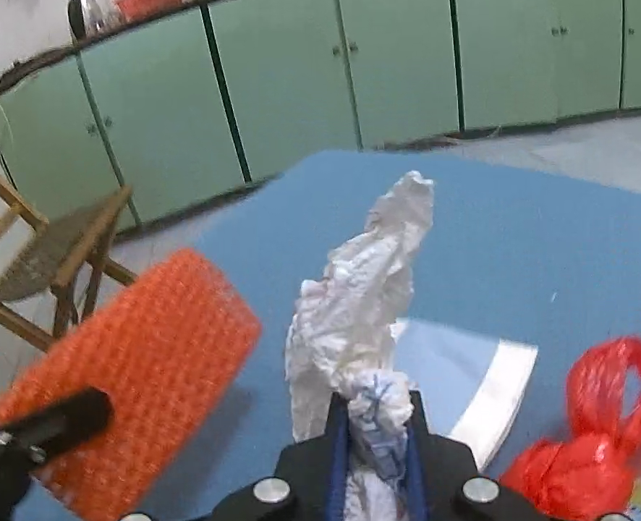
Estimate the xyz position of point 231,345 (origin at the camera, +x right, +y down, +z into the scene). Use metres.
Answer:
(-0.045, 0.041, 0.215)

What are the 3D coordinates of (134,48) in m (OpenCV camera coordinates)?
(-0.636, -0.708, 1.271)

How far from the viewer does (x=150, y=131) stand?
1441mm

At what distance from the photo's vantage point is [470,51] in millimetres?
1517

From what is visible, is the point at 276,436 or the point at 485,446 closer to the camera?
the point at 485,446

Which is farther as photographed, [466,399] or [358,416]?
[466,399]

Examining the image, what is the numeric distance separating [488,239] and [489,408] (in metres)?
0.180

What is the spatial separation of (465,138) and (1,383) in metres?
1.948

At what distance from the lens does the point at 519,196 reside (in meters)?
0.368

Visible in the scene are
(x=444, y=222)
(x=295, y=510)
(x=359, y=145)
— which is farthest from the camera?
(x=359, y=145)

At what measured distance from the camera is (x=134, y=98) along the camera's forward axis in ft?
4.468

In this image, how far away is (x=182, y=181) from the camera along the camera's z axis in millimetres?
1575

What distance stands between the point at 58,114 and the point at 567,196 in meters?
1.565

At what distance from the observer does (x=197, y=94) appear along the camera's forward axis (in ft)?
4.666

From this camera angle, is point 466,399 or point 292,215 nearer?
point 466,399

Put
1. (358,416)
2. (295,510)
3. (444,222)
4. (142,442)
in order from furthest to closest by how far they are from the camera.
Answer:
1. (444,222)
2. (142,442)
3. (358,416)
4. (295,510)

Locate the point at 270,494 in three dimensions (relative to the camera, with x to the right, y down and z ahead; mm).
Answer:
(-10, 43, 74)

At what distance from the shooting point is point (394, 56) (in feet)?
4.892

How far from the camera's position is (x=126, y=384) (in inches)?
6.59

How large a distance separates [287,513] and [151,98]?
1556 mm

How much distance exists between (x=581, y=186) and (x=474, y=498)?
1.260 feet

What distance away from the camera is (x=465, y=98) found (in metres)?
1.624

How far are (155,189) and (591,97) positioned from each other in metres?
1.918
